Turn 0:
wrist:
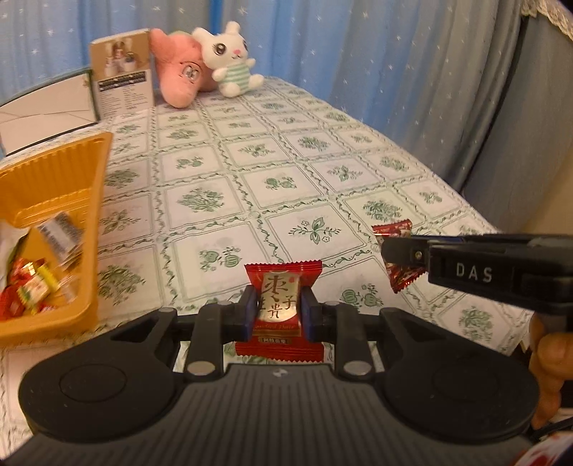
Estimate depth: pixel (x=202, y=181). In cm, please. 32.1cm
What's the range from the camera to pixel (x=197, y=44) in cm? 48.2cm
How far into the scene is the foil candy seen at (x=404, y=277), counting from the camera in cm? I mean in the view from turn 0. 17.9cm
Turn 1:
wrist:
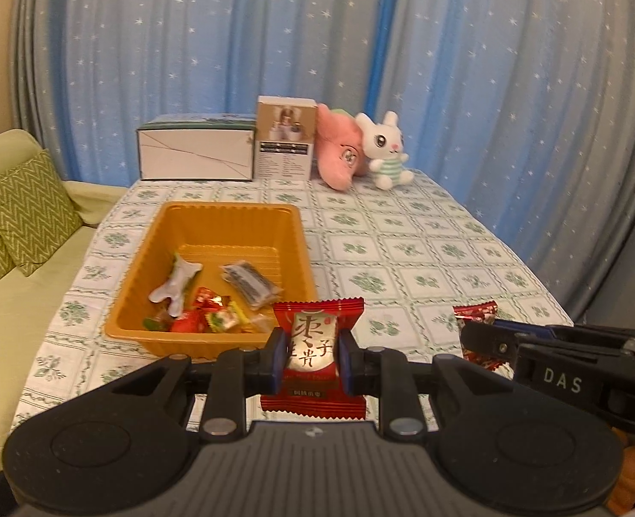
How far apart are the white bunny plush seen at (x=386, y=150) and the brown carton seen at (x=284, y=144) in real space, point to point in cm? 23.5cm
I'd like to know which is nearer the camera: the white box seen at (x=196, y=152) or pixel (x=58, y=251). the white box seen at (x=196, y=152)
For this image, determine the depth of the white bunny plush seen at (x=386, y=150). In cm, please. 70.1cm
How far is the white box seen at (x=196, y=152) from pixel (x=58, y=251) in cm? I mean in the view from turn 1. 75.9cm
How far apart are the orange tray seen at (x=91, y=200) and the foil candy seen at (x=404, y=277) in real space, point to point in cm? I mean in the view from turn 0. 26.2cm
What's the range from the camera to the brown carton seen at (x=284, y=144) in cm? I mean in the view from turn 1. 68.6cm
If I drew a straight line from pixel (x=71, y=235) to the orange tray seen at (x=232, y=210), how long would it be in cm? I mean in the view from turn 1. 96.6cm
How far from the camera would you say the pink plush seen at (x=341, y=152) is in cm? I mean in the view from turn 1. 71.9cm
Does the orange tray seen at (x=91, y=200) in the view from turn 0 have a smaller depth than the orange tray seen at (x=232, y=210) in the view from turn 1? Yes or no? yes
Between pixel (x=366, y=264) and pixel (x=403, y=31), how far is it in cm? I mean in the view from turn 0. 94.8cm
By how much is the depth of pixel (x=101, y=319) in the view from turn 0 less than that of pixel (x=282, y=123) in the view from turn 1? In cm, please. 47.9cm
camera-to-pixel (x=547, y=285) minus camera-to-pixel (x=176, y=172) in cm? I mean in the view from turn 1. 46.3cm
